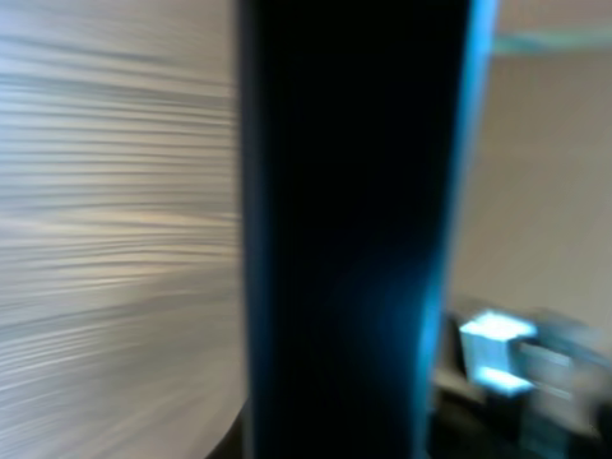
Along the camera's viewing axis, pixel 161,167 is 0.341 m out.
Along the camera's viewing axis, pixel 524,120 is 0.803 m out.
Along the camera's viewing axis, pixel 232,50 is 0.391 m out.
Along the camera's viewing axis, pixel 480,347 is 0.215 m out.
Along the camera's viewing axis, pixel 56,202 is 0.276 m out.
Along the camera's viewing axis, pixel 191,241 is 0.380 m out.
